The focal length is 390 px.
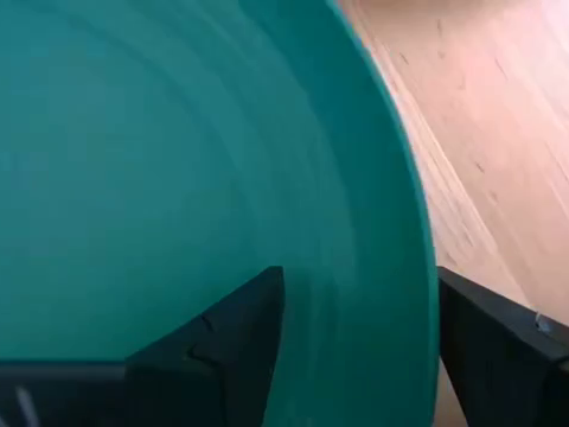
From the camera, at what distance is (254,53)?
0.385 ft

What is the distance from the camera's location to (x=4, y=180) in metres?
0.124

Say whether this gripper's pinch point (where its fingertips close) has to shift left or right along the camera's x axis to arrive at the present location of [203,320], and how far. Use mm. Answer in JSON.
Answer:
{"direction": "left", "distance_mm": 35}

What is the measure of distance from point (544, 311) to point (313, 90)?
0.097m

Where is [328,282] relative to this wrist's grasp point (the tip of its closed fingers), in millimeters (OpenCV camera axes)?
(-7, 1, 1)

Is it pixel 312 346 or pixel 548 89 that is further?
pixel 548 89

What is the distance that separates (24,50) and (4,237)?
6.0 centimetres

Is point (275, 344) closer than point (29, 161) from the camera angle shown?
Yes

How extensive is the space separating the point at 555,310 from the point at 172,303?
116 millimetres

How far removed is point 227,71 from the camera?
0.121m

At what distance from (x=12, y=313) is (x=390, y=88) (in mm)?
136

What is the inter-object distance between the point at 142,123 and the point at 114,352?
0.227ft

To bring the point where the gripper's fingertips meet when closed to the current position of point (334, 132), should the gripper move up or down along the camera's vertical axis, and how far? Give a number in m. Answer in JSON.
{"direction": "up", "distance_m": 0.042}

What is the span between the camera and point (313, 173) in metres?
0.112

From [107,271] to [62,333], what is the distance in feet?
0.070

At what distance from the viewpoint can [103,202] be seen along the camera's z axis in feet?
0.398

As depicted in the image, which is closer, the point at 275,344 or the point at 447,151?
the point at 275,344

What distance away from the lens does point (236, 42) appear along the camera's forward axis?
0.389 feet

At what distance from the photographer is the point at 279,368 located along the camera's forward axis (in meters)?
0.108

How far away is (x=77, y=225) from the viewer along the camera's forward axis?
121 millimetres

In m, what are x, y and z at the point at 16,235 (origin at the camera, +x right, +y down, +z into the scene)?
(-0.080, 0.007, 0.121)

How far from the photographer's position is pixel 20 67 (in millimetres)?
129

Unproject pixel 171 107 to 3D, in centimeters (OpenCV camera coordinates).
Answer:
(-3.6, -3.4, 12.5)

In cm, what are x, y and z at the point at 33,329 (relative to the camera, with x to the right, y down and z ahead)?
(-7.2, 3.3, 11.6)

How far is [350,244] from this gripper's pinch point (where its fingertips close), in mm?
11
